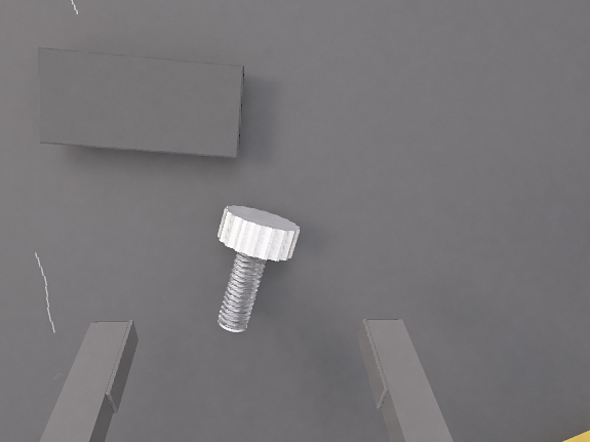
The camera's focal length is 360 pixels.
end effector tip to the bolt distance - 48 millimetres.
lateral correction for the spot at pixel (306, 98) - Right.
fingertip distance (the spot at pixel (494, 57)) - 185 millimetres.
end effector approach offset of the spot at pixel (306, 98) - 104 millimetres.
